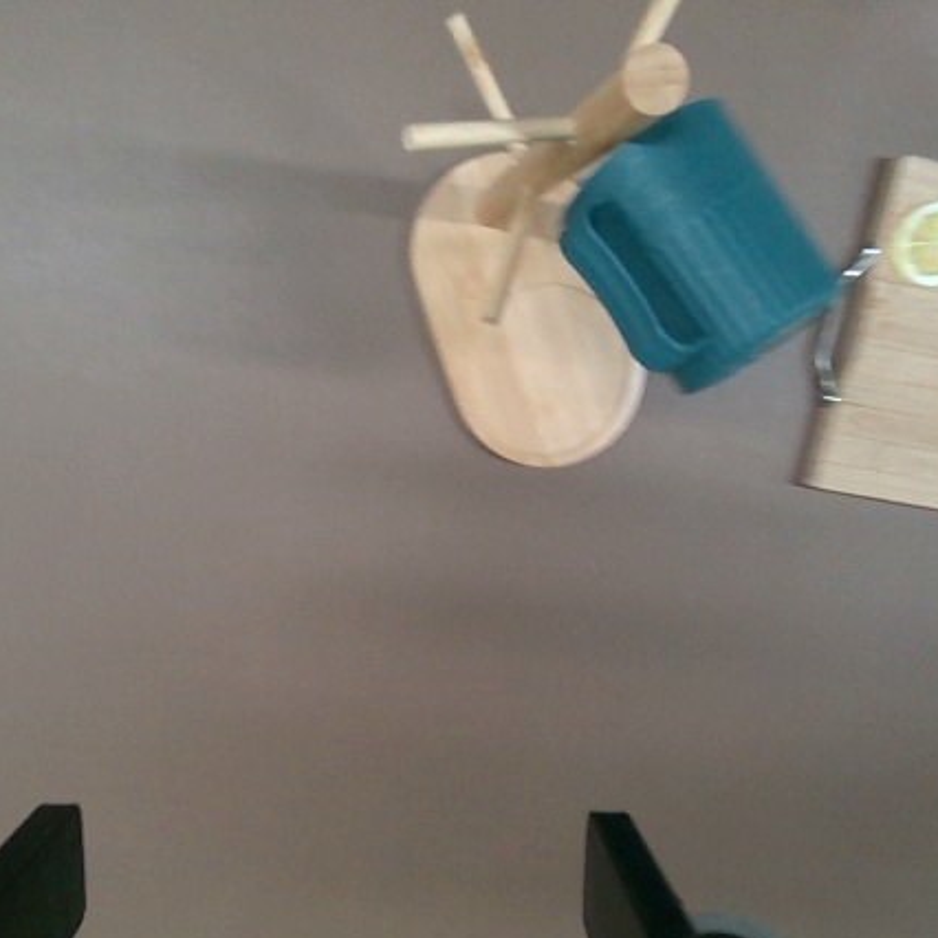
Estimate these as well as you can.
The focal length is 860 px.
In this camera frame, the fingers aim at the cup at (x=696, y=243) once they move up.
The lateral offset of the cup at (x=696, y=243) from the gripper fingertips is 5.2 inches to the right.
